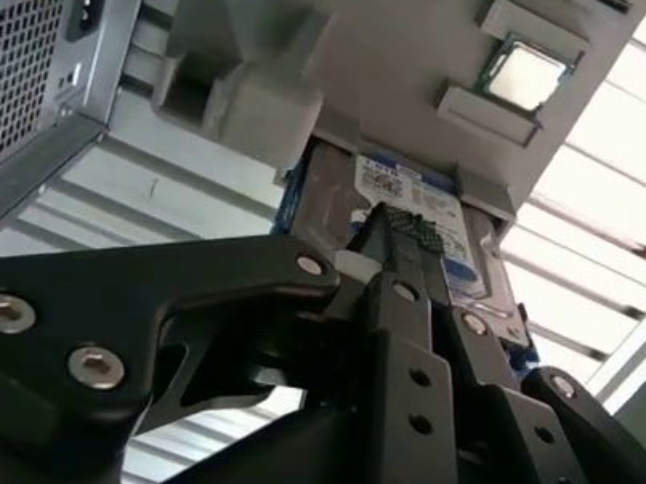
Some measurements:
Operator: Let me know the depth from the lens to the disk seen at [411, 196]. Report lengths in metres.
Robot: 0.316 meters
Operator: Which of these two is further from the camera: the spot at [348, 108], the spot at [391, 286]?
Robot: the spot at [348, 108]
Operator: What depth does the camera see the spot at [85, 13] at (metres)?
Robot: 0.309 meters
